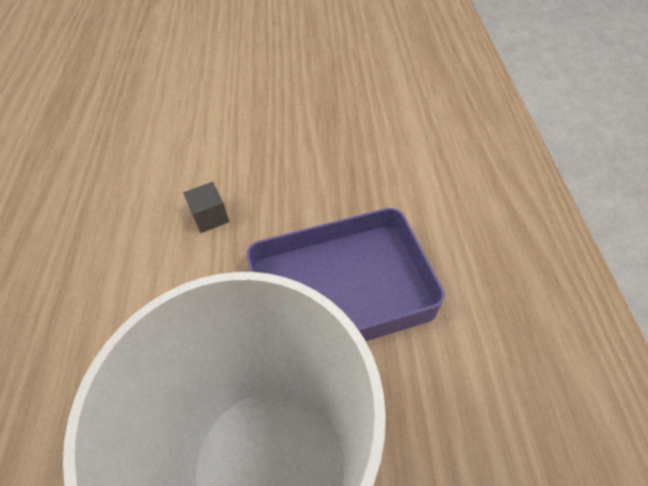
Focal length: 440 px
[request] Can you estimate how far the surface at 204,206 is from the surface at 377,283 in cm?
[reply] 13
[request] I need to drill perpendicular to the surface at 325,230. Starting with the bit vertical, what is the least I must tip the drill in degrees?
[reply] 89
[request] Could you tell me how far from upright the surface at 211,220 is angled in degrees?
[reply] 0
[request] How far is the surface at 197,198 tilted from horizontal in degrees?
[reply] 0
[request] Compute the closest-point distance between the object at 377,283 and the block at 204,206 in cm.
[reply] 4
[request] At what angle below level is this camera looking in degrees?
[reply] 55
